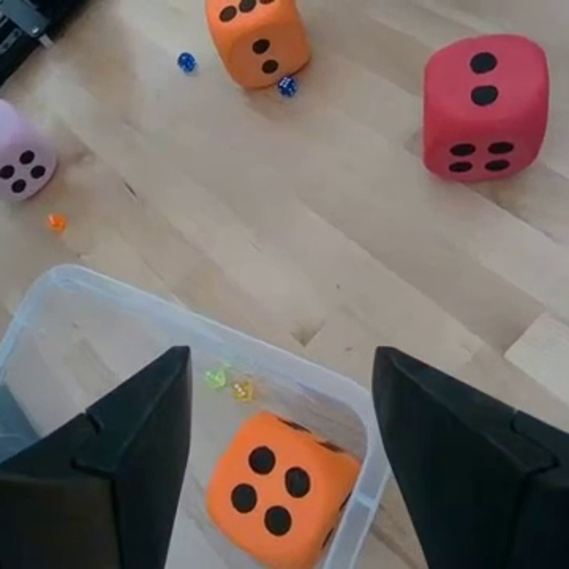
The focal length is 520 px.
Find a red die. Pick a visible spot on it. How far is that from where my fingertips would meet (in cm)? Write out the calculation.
Where the fingertips would meet: at (291, 370), depth: about 10.9 cm
Red die: at (487, 71), depth: about 35.9 cm
Ahead = object depth - fingertip depth = 35.9 - 10.9 = 25.0 cm
Right of the fingertips: about 16.2 cm
Down from the fingertips: about -16.7 cm
Straight-line distance = sqrt(ahead^2 + right^2 + down^2) = sqrt(25.0^2 + 16.2^2 + (-16.7)^2) = 34.2 cm
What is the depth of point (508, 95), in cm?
34.9
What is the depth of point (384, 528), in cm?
36.5
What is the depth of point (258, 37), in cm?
46.1
